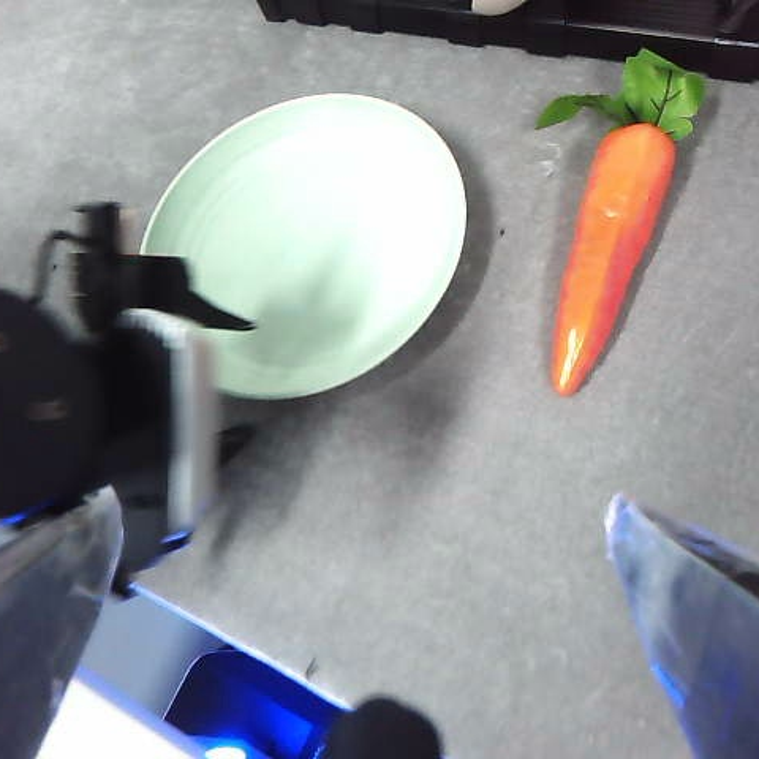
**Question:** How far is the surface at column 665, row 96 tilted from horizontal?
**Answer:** 25°

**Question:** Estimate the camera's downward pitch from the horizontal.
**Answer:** 63°

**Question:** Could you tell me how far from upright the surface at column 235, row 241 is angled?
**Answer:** 86°

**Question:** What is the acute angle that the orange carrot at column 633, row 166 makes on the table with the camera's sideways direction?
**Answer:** 66°

